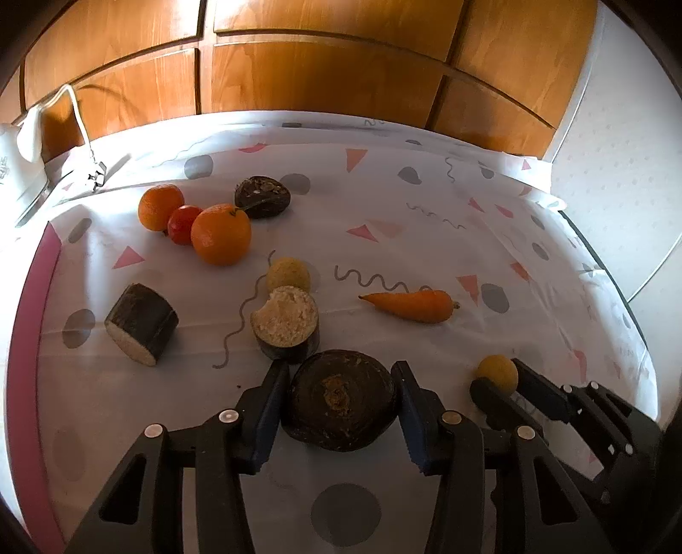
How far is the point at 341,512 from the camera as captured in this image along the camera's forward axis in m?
0.085

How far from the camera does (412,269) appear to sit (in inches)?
7.42

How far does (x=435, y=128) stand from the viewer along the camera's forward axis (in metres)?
0.380

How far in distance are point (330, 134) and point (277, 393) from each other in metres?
0.334

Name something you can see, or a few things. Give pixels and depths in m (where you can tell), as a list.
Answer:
- carrot (411, 305): 0.153 m
- pink strip (32, 298)
- tomato (182, 217): 0.147 m
- small yellow fruit (288, 273): 0.141 m
- large dark round fruit (341, 405): 0.096 m

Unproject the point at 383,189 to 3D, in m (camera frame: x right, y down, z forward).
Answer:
(0.046, -0.110, 0.249)

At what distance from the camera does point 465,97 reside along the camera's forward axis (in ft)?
1.080

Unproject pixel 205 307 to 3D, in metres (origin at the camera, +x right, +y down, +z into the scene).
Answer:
(-0.076, 0.006, 0.137)

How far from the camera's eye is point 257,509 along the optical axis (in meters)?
0.080

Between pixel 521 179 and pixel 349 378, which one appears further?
pixel 521 179

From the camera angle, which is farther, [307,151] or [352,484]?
[307,151]

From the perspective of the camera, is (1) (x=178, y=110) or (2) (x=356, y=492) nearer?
(2) (x=356, y=492)

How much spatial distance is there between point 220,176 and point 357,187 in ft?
0.442

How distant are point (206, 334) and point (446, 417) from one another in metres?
0.120

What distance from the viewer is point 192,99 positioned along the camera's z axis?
256 millimetres

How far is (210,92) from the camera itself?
0.259m

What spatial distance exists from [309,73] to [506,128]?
1.357 ft

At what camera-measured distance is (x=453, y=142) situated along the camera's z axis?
382mm
